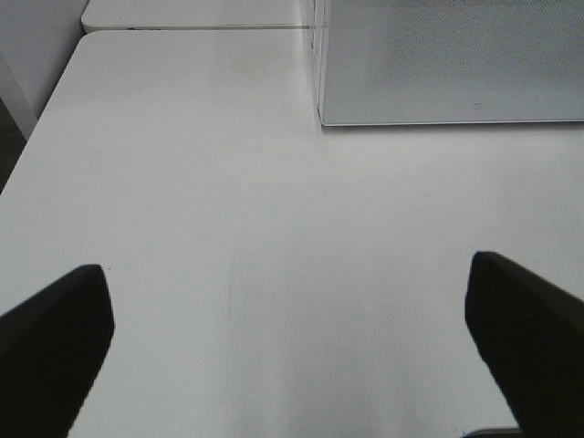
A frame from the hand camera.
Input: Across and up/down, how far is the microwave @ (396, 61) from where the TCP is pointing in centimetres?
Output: right: 11.5; up: 3.9
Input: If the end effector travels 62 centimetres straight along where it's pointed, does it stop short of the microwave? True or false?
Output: False.
